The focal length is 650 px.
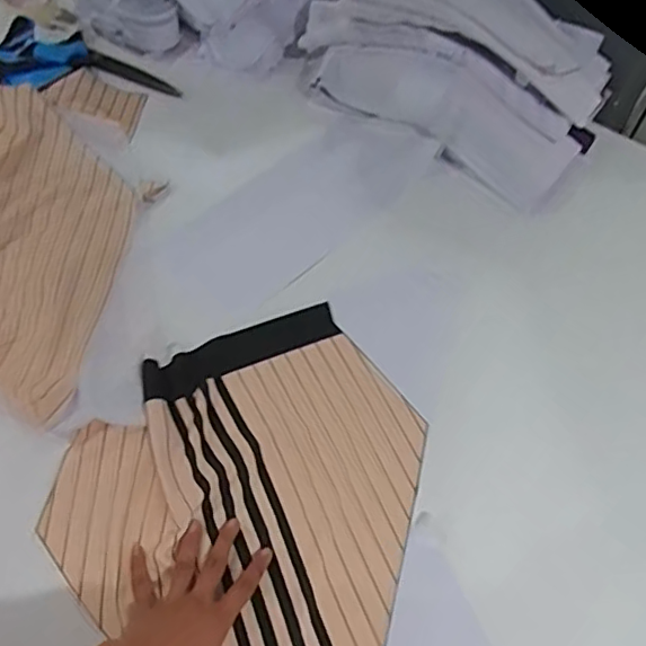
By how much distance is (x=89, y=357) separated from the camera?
682mm

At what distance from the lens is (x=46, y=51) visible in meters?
1.07

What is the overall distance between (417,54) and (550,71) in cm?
18.7

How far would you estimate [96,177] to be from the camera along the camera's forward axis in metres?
0.86

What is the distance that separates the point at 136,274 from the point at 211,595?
15.13 inches

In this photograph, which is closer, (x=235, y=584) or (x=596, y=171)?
(x=235, y=584)

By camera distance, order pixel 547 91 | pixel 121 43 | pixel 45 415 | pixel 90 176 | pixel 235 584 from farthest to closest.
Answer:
pixel 121 43 > pixel 547 91 > pixel 90 176 > pixel 45 415 > pixel 235 584

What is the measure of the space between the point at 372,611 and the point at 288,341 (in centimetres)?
30.6

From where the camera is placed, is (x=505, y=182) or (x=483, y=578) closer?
(x=483, y=578)

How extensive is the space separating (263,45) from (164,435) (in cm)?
75.1

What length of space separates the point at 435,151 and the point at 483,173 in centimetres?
7.6

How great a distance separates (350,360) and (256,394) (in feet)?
0.39

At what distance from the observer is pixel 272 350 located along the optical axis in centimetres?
73.3

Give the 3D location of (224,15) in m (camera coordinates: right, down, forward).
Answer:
(-0.153, -0.475, 1.041)

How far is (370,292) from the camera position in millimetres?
814

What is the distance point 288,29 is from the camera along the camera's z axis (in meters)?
1.14

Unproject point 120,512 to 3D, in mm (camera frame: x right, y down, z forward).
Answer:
(-194, 181, 604)

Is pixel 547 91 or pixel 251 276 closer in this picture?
pixel 251 276

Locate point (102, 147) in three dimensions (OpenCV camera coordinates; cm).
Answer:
(-30.5, -24.1, 90.8)

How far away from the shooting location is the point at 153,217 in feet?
2.72

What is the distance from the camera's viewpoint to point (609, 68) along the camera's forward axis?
40.95 inches

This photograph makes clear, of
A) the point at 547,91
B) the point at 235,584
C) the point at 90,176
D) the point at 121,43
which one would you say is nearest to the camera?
the point at 235,584

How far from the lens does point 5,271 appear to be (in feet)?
2.41
